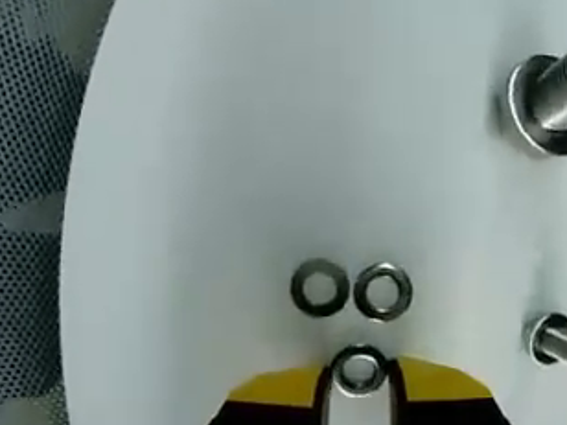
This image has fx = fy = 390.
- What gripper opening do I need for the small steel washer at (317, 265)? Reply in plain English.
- About 1.9 centimetres, judging by the image.
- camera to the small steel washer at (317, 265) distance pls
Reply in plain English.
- The depth is 12.8 centimetres.
